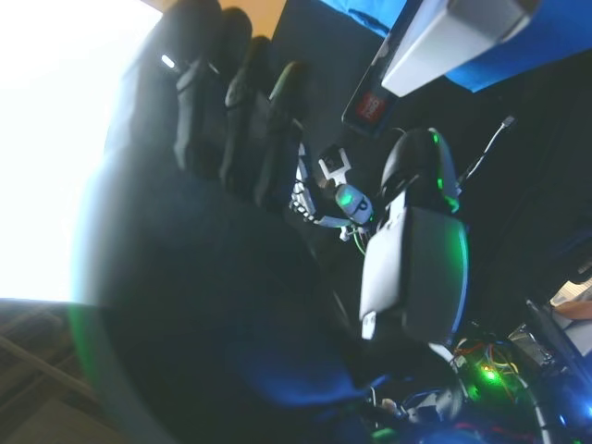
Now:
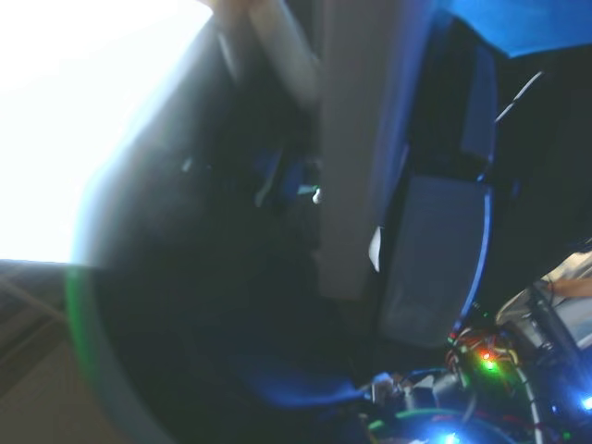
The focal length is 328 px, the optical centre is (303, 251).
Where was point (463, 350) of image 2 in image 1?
[462, 361]
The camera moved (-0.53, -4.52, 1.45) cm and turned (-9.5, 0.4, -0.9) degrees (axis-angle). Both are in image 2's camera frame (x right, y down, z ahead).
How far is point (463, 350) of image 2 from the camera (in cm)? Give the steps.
In image 1: (462, 361)
Lens distortion: too large to triangulate
Estimated depth ≈ 36.6 cm
